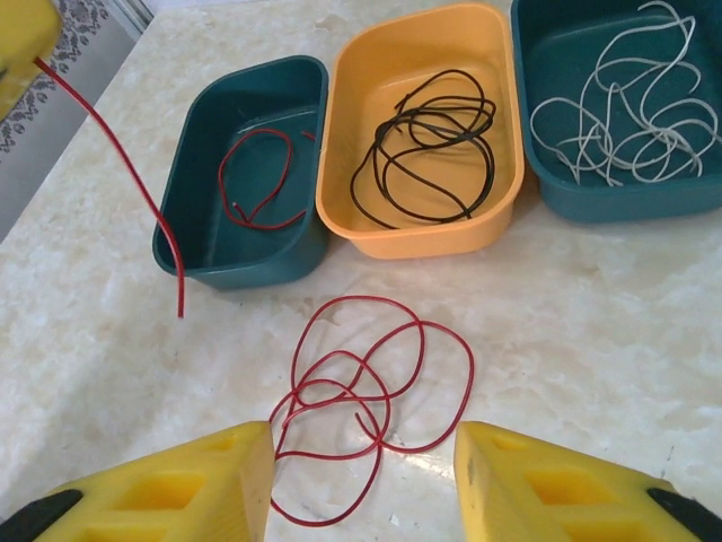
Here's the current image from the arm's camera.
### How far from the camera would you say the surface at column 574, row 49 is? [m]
Approximately 0.420 metres.

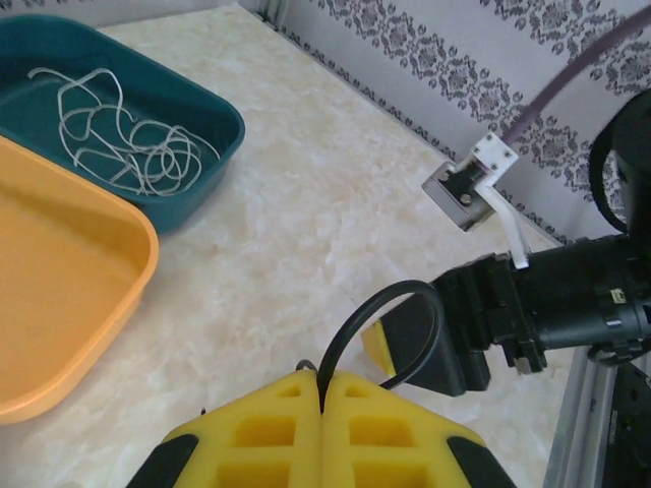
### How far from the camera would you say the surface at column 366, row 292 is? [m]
Approximately 0.407 metres.

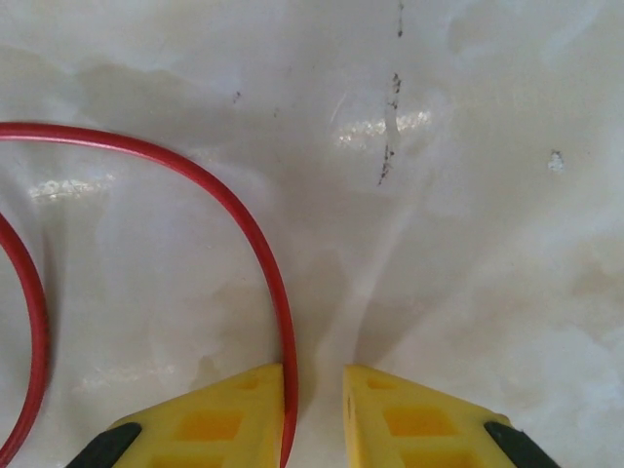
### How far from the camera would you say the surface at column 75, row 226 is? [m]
Approximately 0.078 metres.

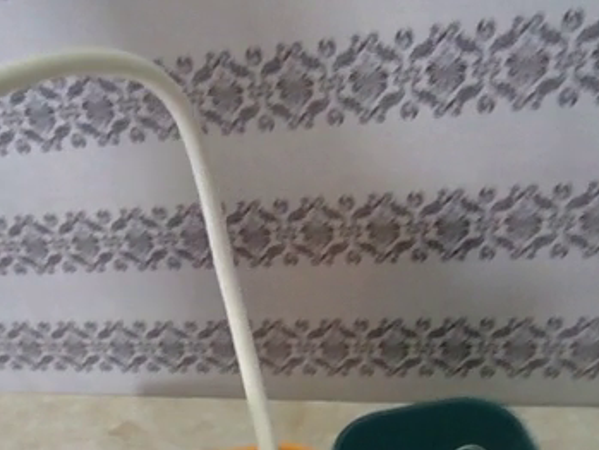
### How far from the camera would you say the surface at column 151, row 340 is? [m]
Approximately 0.723 metres.

